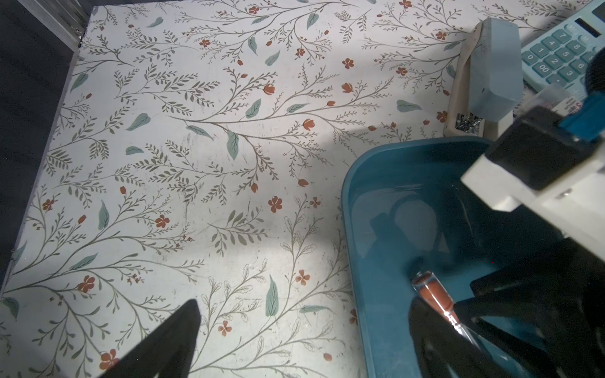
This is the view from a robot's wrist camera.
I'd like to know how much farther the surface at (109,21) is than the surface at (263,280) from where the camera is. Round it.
11 cm
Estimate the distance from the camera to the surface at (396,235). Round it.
22 cm
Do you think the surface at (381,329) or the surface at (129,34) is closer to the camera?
the surface at (381,329)
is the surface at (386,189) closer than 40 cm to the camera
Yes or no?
yes
